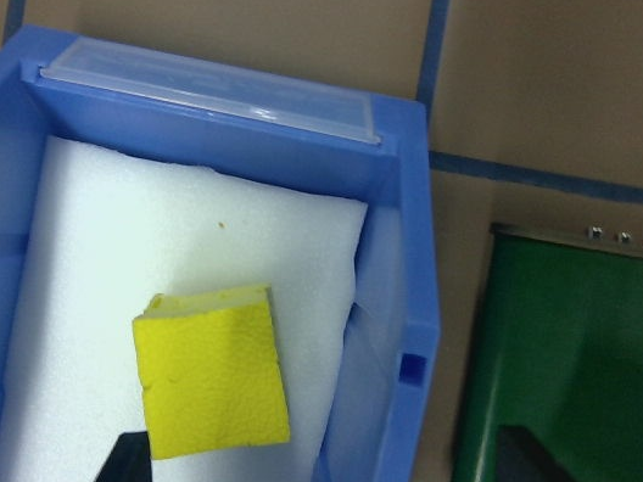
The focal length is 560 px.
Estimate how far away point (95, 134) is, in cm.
28.3
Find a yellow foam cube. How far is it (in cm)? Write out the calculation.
Location: (213, 394)
Edge pixels: (142, 379), (278, 360)
Size in the image = √((278 - 142)² + (379 - 360)²) = 137 px
True size ≈ 5.7 cm
Depth = focal length · true size / size in the image = 560 · 5.7 / 137 = 23.3 cm
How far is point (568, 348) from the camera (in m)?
0.253
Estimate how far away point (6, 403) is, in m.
0.295
